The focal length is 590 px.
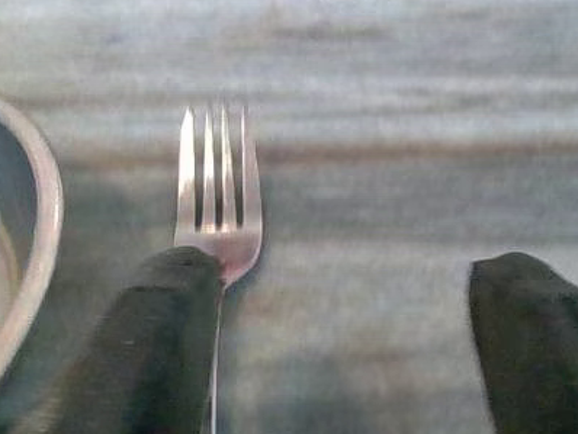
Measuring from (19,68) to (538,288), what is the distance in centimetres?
21.8

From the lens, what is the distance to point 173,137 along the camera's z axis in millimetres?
196

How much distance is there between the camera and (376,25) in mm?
237

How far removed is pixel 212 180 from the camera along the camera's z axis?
0.581 feet

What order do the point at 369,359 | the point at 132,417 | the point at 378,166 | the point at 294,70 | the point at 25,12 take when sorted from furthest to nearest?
the point at 25,12 > the point at 294,70 > the point at 378,166 > the point at 369,359 > the point at 132,417

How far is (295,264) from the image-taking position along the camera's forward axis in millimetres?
155

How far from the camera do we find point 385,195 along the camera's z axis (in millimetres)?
171

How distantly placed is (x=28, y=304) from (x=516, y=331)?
88 mm

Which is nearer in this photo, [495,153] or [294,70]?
[495,153]

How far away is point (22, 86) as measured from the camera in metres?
0.223

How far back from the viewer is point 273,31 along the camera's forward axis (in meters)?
0.240

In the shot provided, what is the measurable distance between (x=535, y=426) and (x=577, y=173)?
0.120 meters

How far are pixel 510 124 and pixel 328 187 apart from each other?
66mm

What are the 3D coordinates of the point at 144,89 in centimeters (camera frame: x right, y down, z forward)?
(-5.3, -4.7, 21.6)

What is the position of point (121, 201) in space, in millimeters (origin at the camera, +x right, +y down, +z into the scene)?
(-50, -5, 176)

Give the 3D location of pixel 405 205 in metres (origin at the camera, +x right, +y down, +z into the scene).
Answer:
(0.034, -0.003, 0.167)

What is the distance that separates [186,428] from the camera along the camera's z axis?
0.075 m

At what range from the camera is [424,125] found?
191 millimetres

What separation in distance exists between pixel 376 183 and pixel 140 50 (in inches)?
4.73

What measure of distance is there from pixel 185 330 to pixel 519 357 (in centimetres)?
4.6

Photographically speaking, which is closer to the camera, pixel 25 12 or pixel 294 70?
pixel 294 70

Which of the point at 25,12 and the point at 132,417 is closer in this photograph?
the point at 132,417

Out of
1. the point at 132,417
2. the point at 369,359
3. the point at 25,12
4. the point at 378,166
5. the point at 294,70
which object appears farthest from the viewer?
the point at 25,12
